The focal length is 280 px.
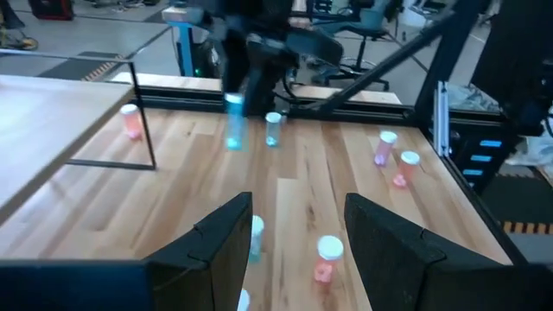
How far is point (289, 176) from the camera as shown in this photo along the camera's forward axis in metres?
0.470

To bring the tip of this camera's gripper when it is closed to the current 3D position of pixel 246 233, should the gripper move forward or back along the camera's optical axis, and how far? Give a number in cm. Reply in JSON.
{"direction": "back", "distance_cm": 1.8}

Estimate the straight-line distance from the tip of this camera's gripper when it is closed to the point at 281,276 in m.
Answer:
0.251

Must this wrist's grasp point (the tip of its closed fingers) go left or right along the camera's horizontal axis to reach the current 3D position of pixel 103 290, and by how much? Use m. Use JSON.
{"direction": "left", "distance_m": 0.032}

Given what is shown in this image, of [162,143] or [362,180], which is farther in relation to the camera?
[162,143]

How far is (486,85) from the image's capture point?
8.519 feet

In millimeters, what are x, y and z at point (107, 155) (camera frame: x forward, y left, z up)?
(482, 296, 5)

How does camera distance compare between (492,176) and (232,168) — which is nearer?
(232,168)

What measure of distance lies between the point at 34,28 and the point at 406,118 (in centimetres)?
476.7

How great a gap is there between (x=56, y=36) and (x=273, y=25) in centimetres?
427.1

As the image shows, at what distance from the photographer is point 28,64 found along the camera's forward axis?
2.693 metres

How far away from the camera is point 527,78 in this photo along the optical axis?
60.7cm

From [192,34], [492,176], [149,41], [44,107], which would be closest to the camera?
[44,107]

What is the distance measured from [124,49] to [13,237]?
340.4 cm

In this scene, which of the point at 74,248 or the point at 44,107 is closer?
the point at 44,107

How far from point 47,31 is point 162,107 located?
13.690ft

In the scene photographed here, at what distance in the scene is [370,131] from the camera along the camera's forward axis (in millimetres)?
602

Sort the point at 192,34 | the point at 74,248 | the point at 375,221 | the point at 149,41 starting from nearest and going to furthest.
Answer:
1. the point at 375,221
2. the point at 74,248
3. the point at 192,34
4. the point at 149,41

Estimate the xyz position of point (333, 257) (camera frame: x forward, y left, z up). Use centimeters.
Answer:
(28.9, -5.8, -10.3)

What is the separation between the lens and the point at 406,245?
67 mm

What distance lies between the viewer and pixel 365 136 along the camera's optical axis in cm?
58.2

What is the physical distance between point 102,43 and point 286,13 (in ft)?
12.521

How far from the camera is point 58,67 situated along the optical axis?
2.672 m

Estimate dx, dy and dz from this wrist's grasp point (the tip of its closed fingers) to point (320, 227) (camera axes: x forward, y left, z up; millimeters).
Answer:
(281, -49, -78)

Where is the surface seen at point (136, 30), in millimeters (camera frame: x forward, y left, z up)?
(3713, 1891, 1705)

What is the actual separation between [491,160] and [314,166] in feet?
1.554

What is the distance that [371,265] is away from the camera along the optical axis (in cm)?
8.5
